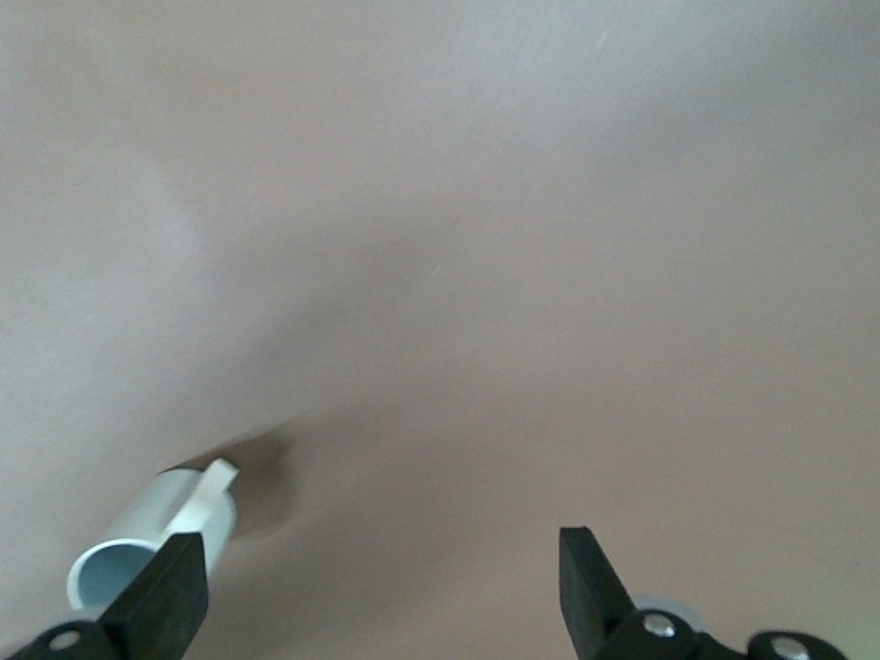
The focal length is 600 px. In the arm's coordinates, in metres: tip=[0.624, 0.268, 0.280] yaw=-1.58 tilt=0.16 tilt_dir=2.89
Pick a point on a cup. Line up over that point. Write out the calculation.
Cup: at (143, 542)
Spot straight below the gripper: (422, 295)
Gap right in the picture ≈ -0.172 m
Gap up in the picture ≈ -0.133 m
Picture right, in the arm's axes = (cos(yaw), sin(yaw)) = (cos(-1.58), sin(-1.58)) = (-0.009, -1.000)
Picture up, in the arm's axes = (-sin(yaw), cos(yaw)) = (1.000, -0.009)
Move = gap right × picture right + gap up × picture up = -0.172 × (-0.009, -1.000) + (-0.133) × (1.000, -0.009) = (-0.131, 0.173) m
Goal = tip + move = (0.624, 0.268) + (-0.131, 0.173) = (0.493, 0.441) m
Distance to move = √((-0.131)² + 0.173²) = 0.217 m
Already lined up (within 0.02 m)? 0.217 ≥ 0.02, so no
